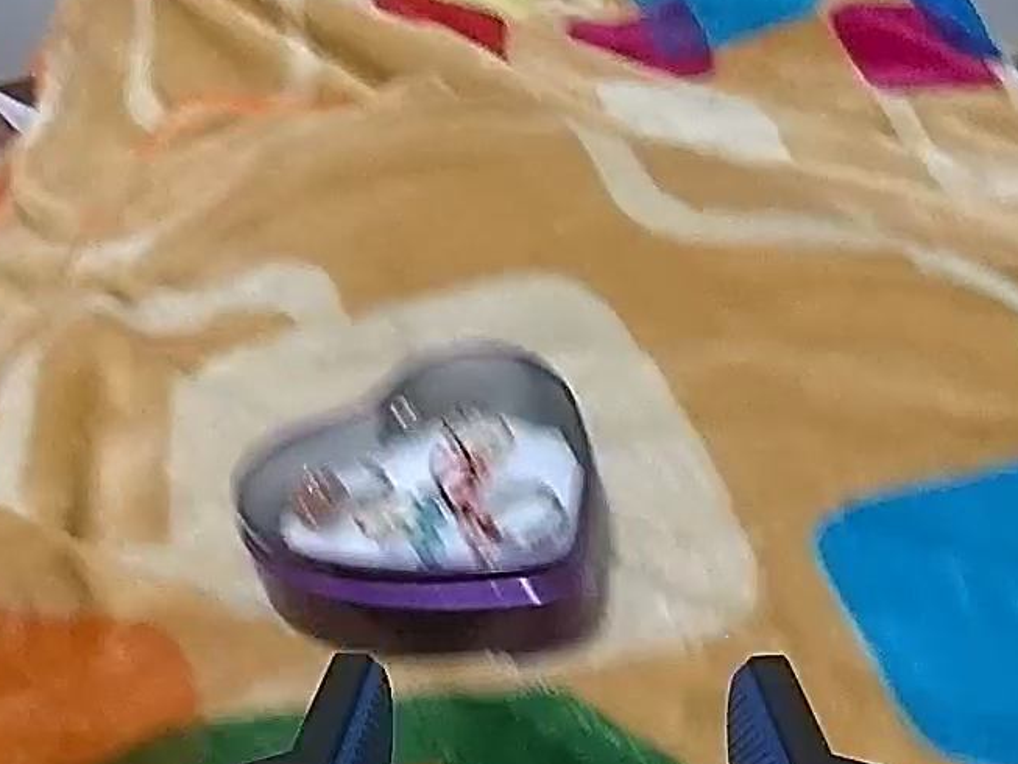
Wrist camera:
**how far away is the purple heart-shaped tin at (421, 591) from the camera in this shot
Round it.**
Roughly 0.23 meters.

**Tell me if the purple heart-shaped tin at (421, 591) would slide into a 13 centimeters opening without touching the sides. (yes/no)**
Yes.

